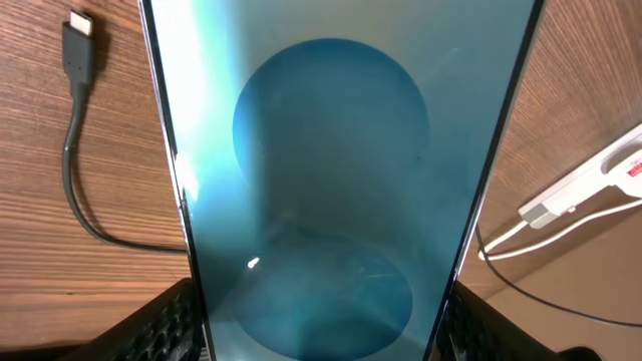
* **which farther the phone at pixel (331, 150) or the spot at pixel (69, 101):** the spot at pixel (69, 101)
* **the spot at pixel (32, 268) depth:** 23.1 centimetres
* **the spot at pixel (252, 112) distance from lens:** 7.0 centimetres
* **distance from camera to the spot at pixel (332, 102):** 6.8 centimetres
